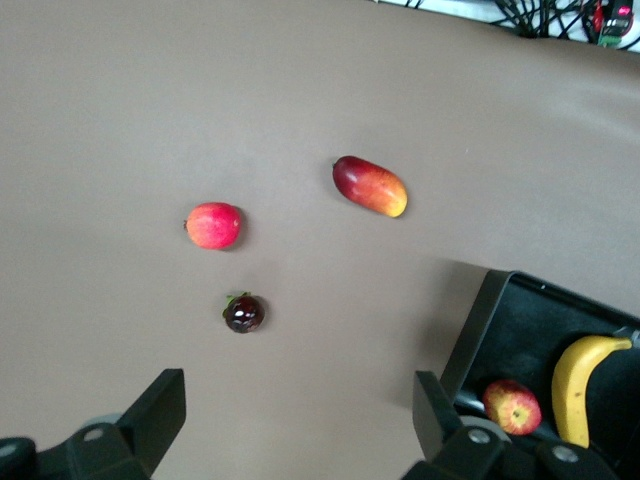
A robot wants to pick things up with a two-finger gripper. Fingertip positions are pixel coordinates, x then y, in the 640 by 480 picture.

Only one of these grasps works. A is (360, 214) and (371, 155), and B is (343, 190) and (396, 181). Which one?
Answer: A

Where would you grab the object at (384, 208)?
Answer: [[358, 211], [380, 160]]

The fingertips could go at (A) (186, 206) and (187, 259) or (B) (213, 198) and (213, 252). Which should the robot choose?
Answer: B

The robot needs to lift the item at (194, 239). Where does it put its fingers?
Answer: [[213, 196], [217, 254]]

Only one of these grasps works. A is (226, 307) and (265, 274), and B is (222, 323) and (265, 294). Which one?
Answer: B

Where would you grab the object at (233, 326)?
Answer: [[230, 293], [261, 331]]

